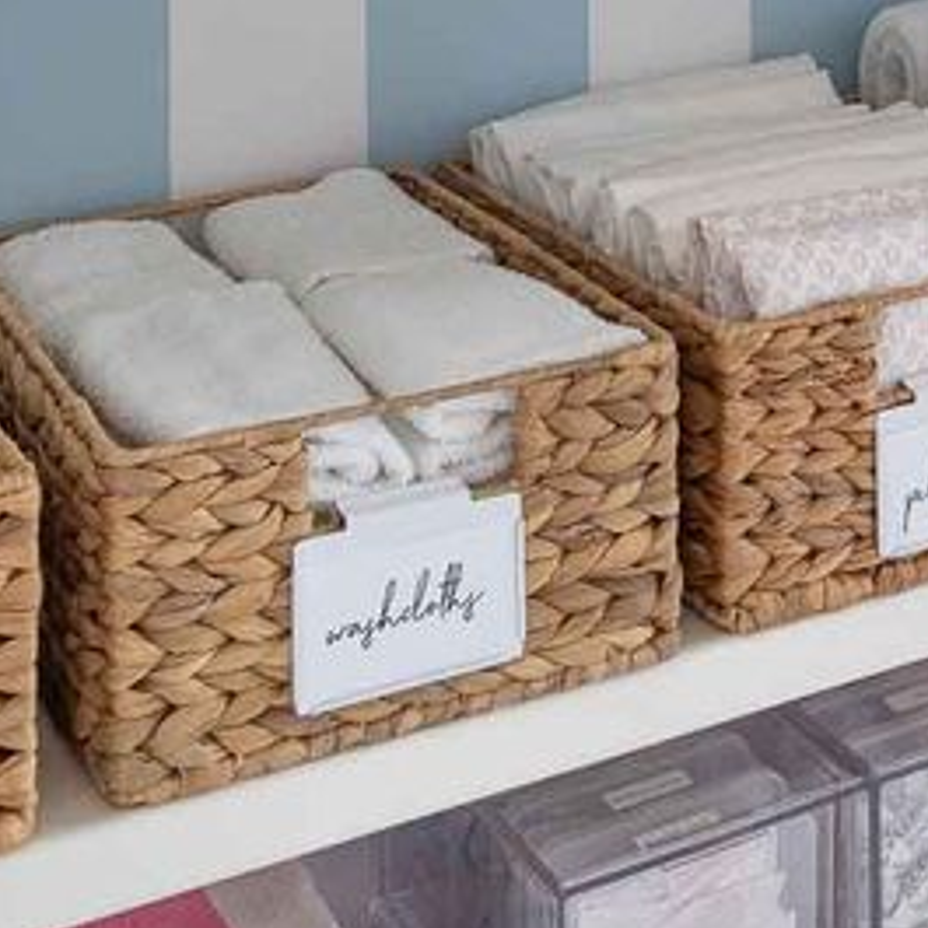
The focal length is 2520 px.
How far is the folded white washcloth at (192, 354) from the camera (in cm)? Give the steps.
Edge pixels: (72, 378), (325, 346)
Physical size: about 9.4 cm
Apparent size = sqrt((325 - 72)^2 + (378 - 346)^2) = 255 px
Distance = focal length * physical size / apparent size = 2520 * 9.4 / 255 = 92.9 cm
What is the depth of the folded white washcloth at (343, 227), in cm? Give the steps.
Edge pixels: (198, 225), (490, 257)
Physical size: about 12.8 cm
Apparent size = sqrt((490 - 198)^2 + (257 - 225)^2) = 294 px
Distance = focal length * physical size / apparent size = 2520 * 12.8 / 294 = 109.7 cm
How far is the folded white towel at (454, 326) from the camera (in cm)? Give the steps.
Edge pixels: (364, 386), (639, 332)
Physical size: about 10.7 cm
Apparent size = sqrt((639 - 364)^2 + (386 - 332)^2) = 280 px
Distance = focal length * physical size / apparent size = 2520 * 10.7 / 280 = 96.3 cm
